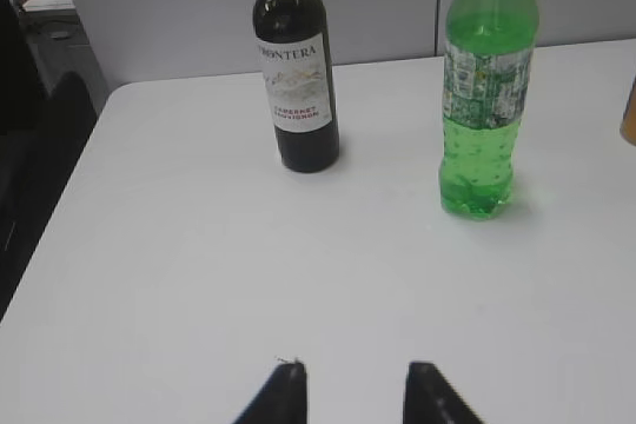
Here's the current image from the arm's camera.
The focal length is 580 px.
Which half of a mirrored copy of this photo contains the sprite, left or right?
left

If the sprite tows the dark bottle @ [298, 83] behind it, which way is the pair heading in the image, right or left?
right

